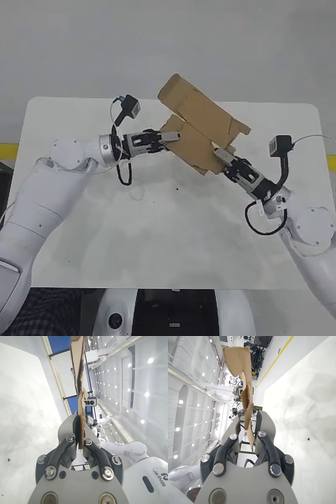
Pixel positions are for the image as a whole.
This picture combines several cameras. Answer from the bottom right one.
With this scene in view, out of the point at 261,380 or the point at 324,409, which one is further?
the point at 261,380

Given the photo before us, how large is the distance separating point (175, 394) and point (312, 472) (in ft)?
17.182

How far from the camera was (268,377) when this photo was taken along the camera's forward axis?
79.03 inches

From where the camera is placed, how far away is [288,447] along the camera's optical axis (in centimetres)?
32.3

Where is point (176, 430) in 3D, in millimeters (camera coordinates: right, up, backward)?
(-3881, -544, -3587)

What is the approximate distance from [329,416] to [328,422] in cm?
1.8

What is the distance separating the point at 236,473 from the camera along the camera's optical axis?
56 millimetres

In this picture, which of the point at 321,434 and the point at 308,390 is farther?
the point at 308,390

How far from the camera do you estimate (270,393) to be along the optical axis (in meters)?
0.583

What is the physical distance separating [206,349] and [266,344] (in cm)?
470.1

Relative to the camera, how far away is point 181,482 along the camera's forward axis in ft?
1.206

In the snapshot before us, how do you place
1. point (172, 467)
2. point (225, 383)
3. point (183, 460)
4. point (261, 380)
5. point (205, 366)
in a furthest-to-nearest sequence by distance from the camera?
point (225, 383) > point (205, 366) > point (183, 460) > point (172, 467) > point (261, 380)

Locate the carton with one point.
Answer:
[237, 359]

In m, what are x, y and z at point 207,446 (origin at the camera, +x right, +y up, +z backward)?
(-3.710, -2.200, -6.155)

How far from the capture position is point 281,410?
406mm

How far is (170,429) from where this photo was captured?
3292mm

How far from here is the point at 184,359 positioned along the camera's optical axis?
304.7 cm

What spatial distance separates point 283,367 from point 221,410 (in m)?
6.423
